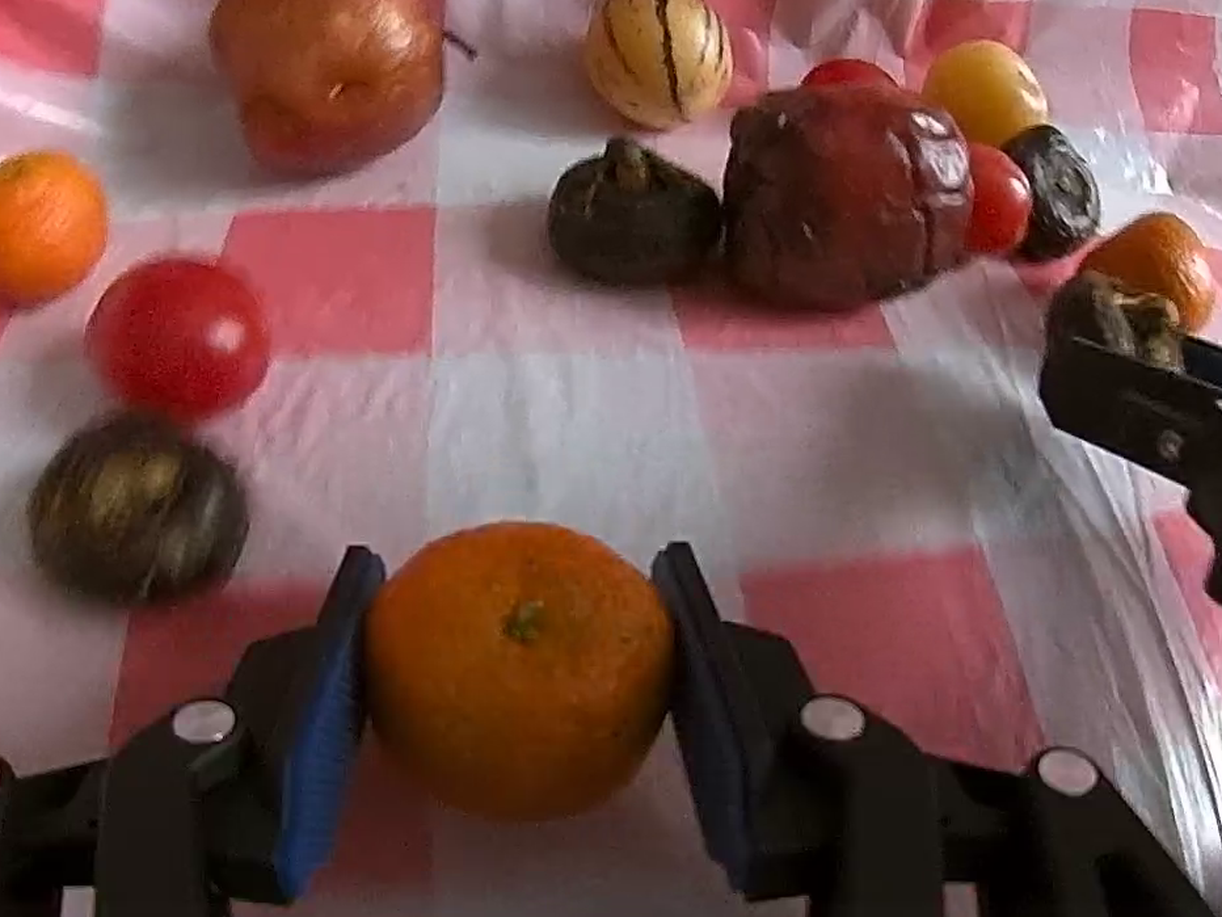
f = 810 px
If the two objects were slid sideways until they lined up along the camera's line of sight, which would block the other from view, the small orange fruit at (514,646) or the dark fruit at (631,219)?
Answer: the small orange fruit
When a scanner sweeps this picture from top to bottom, does it reach the dark fruit at (631,219) later than the small orange fruit at (514,646)?
Answer: no
From the camera's view, which way should the dark fruit at (631,219) not be slid if it is meant to get closer to the red tomato at (180,339) sideways: right or left?
Answer: right
Were the photo printed and hung upside down on a wall, which of the dark fruit at (631,219) or the small orange fruit at (514,646) would be seen nearer the floor?
Answer: the dark fruit
If the dark fruit at (631,219) were nudged slightly rightward in the image, would it get farther sideways from the red tomato at (180,339)?
Answer: yes
